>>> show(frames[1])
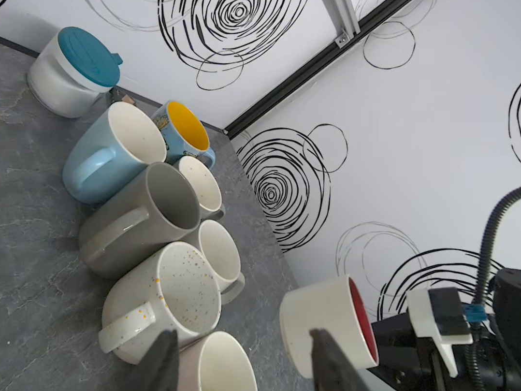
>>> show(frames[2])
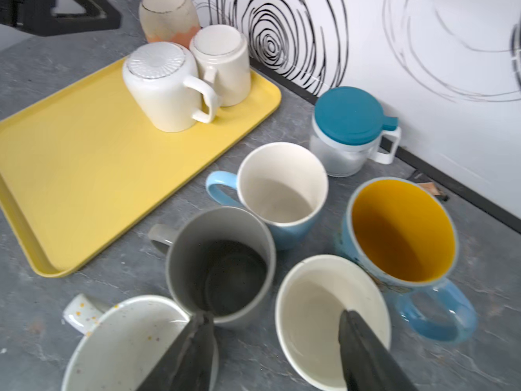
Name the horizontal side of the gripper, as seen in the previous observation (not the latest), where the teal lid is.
Left.
